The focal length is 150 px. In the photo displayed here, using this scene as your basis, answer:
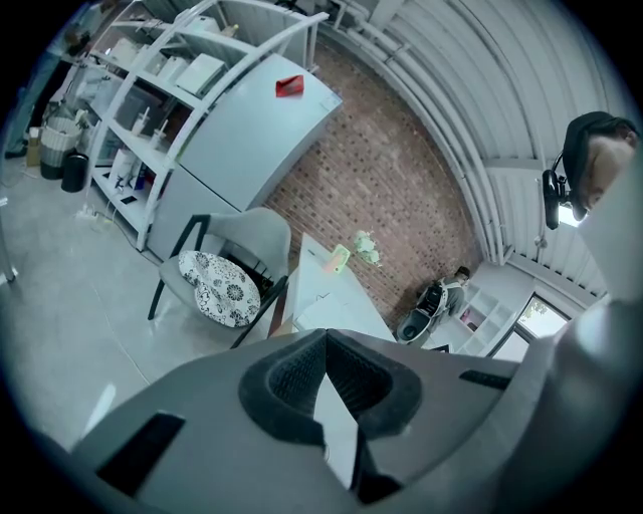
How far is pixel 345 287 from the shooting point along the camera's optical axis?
0.83m

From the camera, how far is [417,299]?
2.15 metres

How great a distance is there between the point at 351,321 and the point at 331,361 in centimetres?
45.3

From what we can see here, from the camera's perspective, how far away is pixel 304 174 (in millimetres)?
1296

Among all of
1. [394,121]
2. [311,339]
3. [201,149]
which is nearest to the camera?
[311,339]

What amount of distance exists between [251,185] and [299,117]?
445 millimetres

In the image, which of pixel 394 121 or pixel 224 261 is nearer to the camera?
pixel 224 261

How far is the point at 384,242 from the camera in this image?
66.00 inches

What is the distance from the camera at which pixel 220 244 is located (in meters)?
0.82

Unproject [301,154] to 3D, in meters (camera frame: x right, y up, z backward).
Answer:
(-0.181, 0.837, -1.125)

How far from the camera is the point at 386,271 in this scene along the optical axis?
6.009ft

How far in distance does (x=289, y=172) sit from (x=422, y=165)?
146.6 cm

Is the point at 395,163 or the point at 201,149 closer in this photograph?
the point at 201,149

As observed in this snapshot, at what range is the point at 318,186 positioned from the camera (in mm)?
1354

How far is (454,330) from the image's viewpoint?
1.84 metres

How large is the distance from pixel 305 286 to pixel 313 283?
0.231ft

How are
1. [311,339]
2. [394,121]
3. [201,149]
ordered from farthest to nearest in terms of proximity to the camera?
[394,121] > [201,149] > [311,339]

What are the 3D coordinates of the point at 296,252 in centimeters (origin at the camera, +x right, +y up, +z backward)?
(-27.7, 1.9, -155.5)

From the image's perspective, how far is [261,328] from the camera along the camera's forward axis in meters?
1.07

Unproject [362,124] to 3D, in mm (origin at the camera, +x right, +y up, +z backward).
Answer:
(372, 1255, -1184)

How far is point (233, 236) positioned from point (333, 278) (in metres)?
0.60

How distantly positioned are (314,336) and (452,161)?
2323 mm

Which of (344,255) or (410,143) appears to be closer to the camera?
(344,255)
